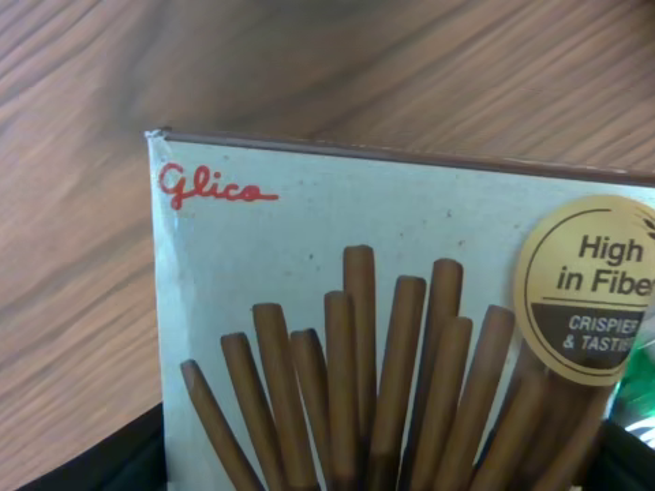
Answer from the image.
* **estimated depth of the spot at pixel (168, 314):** 2.5 inches
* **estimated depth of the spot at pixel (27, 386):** 9.2 inches
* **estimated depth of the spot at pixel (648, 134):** 6.2 inches
